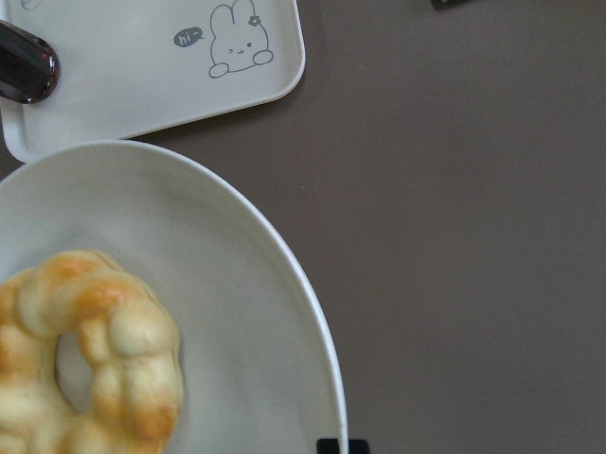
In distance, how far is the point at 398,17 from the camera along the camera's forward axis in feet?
1.131

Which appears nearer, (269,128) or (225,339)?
(225,339)

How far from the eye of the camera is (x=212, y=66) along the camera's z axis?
14.99 inches

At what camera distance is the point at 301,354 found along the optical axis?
16.2 centimetres

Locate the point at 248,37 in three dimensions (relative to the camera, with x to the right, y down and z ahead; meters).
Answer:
(-0.047, -0.161, 0.373)

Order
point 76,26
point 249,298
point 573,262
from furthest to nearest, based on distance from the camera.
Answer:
point 76,26, point 573,262, point 249,298

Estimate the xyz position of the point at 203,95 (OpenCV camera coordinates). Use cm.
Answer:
(-8.8, -11.4, 38.2)

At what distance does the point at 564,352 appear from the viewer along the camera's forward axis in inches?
12.29

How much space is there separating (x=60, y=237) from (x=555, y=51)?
343 millimetres

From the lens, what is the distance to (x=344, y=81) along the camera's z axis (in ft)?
1.162

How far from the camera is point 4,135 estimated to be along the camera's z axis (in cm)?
42.6

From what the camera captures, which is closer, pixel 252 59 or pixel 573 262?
pixel 573 262

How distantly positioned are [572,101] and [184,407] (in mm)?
322

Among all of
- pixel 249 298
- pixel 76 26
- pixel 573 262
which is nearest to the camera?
pixel 249 298

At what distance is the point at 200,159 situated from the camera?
38.4 centimetres

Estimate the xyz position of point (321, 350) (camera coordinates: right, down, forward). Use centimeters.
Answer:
(0.6, 4.4, 15.5)

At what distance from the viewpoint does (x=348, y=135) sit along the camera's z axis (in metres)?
0.352

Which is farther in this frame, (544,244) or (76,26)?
(76,26)

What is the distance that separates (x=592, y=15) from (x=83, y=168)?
0.349m

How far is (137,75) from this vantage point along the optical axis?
399 mm

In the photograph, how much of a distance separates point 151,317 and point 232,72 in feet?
0.854

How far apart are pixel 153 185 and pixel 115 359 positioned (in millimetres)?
71

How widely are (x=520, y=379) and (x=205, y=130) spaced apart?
0.319m
